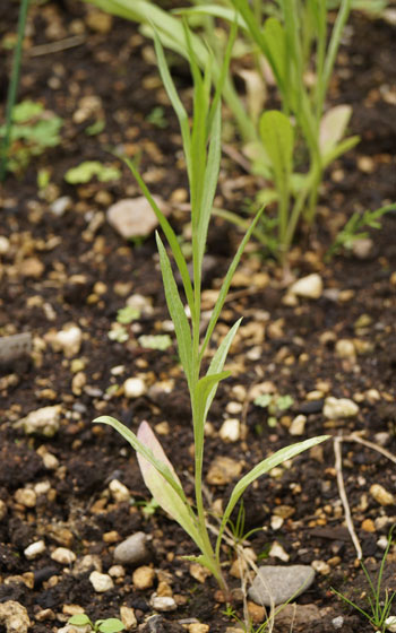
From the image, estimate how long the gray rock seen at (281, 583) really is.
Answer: about 3.1 cm
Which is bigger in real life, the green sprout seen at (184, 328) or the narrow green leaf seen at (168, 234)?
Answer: the green sprout
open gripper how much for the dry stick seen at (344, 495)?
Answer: about 0.3 cm
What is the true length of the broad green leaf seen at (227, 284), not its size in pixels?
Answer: about 6.8 cm
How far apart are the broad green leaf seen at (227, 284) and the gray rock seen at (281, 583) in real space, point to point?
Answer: about 14.7 cm
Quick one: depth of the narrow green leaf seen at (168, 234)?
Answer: about 48.5 cm
